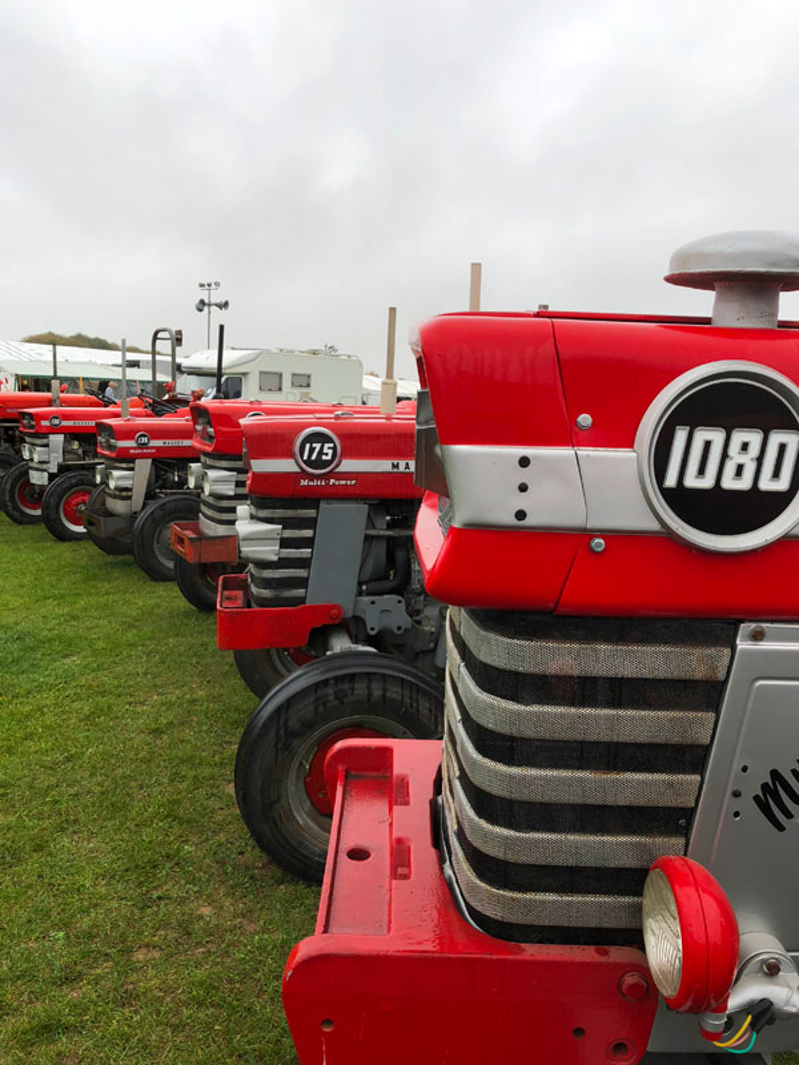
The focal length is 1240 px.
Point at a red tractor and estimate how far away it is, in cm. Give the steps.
Pixel: (321, 613)
Edge pixels: (301, 876), (345, 413)
Size in pixels = sqrt((345 - 301)**2 + (876 - 413)**2) = 465 px
Physical size ~ 132.4 cm
Depth = focal length * physical size / size in pixels = 1240 * 132.4 / 465 = 353.1 cm
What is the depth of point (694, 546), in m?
1.837
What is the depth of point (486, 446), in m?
1.835
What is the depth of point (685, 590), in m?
1.855
